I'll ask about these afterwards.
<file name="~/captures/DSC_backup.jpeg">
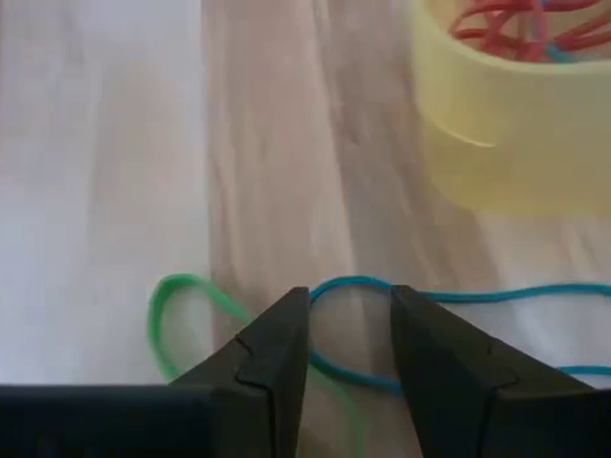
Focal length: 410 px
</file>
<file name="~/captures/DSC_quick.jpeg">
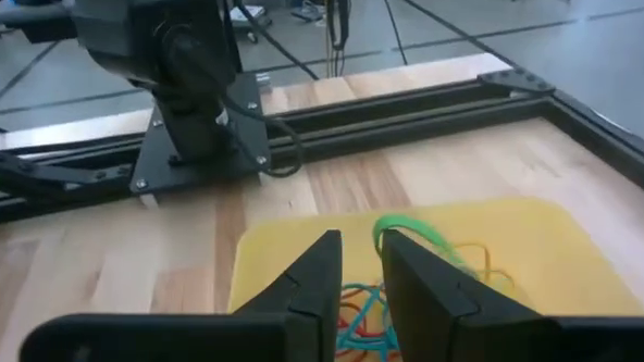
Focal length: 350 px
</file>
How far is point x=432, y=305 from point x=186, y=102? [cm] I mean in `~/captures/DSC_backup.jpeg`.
10.6 cm

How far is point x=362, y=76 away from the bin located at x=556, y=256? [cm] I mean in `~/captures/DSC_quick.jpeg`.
34.7 cm

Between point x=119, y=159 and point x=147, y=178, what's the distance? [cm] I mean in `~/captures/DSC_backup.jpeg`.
1.4 cm

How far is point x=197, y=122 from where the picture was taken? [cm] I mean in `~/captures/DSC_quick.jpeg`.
30.6 cm

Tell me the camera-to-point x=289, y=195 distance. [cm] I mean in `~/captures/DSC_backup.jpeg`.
12.4 cm

